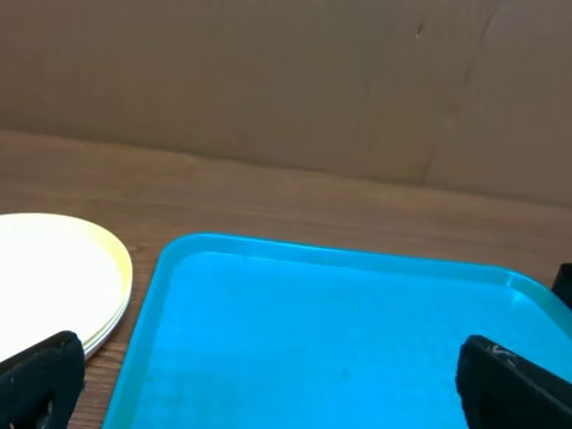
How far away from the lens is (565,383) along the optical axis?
7.1 cm

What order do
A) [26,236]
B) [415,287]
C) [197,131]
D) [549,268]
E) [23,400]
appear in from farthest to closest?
[197,131], [549,268], [415,287], [26,236], [23,400]

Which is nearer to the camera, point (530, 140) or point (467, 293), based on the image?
point (467, 293)

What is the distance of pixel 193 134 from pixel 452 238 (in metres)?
0.400

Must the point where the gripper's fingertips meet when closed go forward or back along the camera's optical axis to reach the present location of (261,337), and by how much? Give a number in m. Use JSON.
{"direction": "forward", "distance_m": 0.214}

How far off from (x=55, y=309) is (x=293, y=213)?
0.950 ft

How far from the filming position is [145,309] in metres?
0.292

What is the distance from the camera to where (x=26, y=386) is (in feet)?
0.236

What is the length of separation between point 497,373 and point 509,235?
55.2 cm

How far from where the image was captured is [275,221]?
473mm

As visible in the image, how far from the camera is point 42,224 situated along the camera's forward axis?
335mm

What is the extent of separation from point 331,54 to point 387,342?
0.394 metres

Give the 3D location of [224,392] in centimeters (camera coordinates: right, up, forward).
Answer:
(-4.2, -12.1, 26.1)

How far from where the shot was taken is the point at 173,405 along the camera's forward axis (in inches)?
9.65

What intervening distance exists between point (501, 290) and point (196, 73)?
18.66 inches

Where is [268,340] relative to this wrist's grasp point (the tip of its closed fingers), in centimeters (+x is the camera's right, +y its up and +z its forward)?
(-1.0, -6.6, 21.3)

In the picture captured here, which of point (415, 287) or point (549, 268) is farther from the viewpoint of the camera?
point (549, 268)

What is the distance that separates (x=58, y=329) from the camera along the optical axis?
27.1 centimetres

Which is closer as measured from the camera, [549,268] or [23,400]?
[23,400]

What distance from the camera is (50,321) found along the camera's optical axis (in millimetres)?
275

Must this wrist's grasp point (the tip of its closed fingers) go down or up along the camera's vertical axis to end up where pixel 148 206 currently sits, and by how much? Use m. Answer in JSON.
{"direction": "up", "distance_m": 0.043}

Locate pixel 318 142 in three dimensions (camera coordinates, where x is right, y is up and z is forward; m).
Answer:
(0.050, 0.113, 0.610)

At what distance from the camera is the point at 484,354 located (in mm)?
87

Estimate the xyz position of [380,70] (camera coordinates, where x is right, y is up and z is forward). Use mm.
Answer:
(135, 206, 559)

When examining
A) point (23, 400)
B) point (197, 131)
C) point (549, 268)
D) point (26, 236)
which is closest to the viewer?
point (23, 400)

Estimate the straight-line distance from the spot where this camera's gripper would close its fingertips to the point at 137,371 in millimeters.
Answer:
201

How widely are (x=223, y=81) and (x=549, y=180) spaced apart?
0.575m
